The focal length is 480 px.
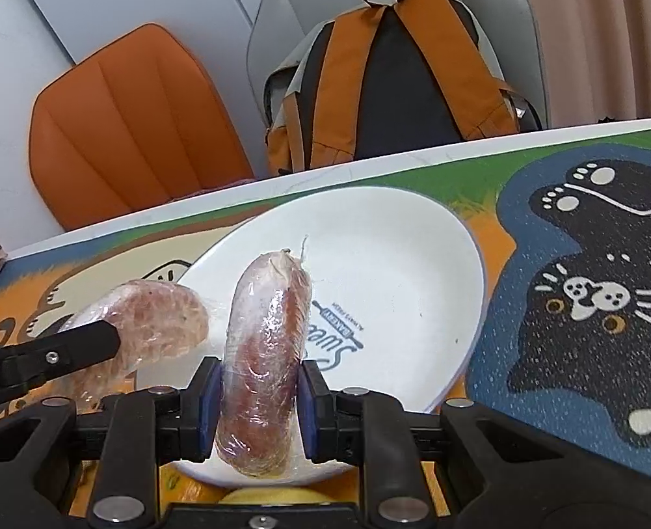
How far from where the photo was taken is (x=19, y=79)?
926mm

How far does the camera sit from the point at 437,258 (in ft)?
0.886

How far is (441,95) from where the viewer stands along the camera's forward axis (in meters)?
0.569

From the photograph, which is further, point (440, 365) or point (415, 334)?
point (415, 334)

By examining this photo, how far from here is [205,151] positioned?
3.302 ft

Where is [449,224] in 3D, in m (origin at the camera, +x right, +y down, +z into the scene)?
(0.070, -0.022, 0.266)

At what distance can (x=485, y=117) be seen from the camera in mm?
549

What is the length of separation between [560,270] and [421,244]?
8.6 cm

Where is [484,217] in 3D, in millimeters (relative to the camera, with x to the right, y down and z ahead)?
(108, -31, 317)

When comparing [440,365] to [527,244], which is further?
[527,244]

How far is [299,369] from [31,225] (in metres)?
1.060

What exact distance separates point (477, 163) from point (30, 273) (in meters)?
0.552

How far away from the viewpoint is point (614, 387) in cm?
19.7

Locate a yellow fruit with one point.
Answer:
(268, 497)

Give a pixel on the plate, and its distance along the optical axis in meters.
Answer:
[411,266], 0.287 meters

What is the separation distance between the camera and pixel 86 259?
51.3 cm

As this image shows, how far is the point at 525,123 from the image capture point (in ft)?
1.853

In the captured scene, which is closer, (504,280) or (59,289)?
(504,280)

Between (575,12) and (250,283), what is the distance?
145.0 centimetres
